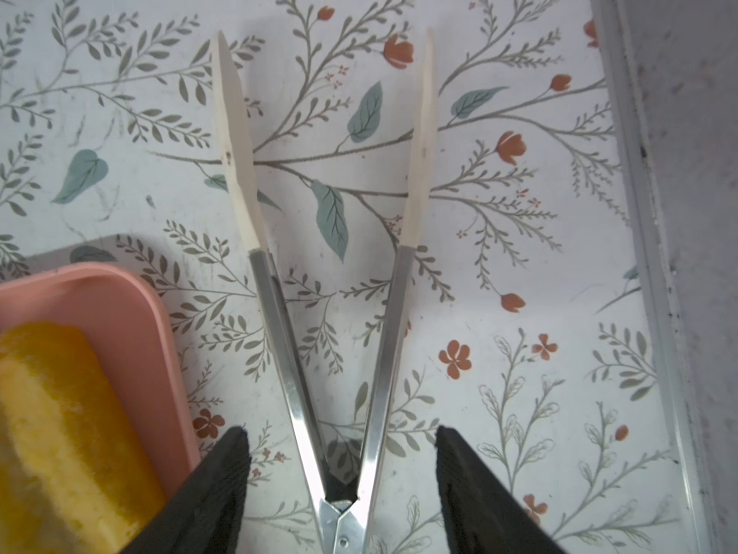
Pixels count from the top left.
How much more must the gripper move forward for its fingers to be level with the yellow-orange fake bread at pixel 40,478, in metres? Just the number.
0.007
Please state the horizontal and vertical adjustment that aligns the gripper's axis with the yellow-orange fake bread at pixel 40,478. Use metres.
left 0.107, down 0.024
